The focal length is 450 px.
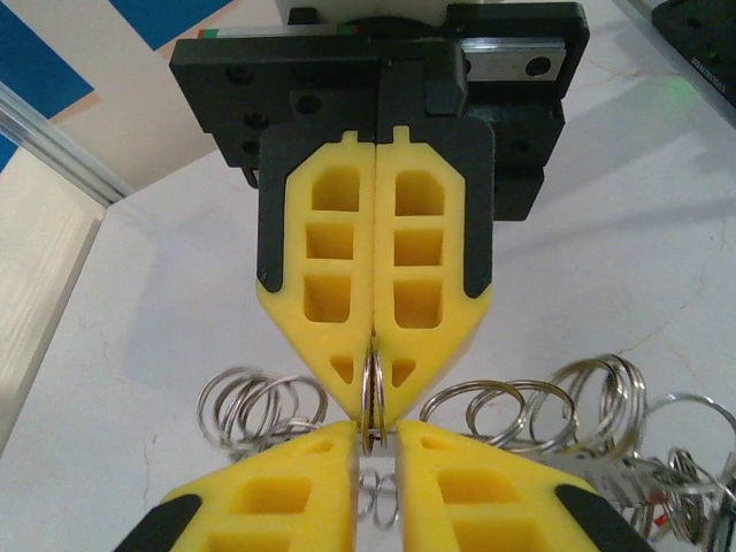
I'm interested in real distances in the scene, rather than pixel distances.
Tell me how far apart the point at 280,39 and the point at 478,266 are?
2.94 inches

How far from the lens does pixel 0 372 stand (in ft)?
1.732

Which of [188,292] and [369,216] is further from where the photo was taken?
[188,292]

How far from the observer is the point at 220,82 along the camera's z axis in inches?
4.51

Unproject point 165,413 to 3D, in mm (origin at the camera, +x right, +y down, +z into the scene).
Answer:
(-177, 120, 391)

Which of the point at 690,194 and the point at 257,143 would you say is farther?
the point at 690,194

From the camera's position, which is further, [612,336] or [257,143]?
[612,336]

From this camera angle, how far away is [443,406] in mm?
279

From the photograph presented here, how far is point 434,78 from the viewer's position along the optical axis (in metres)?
0.105

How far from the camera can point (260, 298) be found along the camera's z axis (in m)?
0.101

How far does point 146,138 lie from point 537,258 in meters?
0.629

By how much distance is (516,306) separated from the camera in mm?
294

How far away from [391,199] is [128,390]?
0.426 meters

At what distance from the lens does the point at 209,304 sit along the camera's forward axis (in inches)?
17.63

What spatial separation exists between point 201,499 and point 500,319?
256 mm

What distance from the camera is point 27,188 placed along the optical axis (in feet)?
2.082

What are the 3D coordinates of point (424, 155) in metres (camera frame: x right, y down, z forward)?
(0.013, -0.027, 0.101)

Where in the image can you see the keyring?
[372,391]
